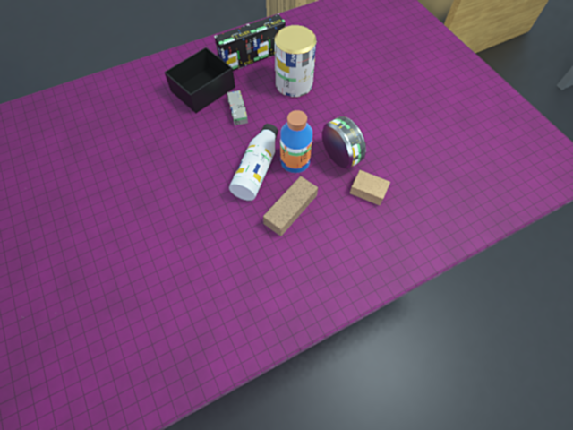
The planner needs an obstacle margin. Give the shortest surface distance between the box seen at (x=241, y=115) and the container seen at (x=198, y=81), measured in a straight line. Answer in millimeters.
16 mm
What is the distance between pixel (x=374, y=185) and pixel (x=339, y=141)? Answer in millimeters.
93 mm
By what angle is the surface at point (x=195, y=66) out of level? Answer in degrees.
90°
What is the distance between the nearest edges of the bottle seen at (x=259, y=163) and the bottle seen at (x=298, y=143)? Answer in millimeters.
11 mm
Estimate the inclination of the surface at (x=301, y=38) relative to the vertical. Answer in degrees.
90°
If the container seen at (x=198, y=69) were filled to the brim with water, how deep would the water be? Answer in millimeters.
47 mm
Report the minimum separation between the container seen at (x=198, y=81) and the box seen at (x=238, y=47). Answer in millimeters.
10 mm
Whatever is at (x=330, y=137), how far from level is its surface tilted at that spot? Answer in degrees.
90°
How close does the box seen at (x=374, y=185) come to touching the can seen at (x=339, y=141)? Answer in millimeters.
12 mm
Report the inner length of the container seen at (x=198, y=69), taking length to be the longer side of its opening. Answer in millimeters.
98 mm
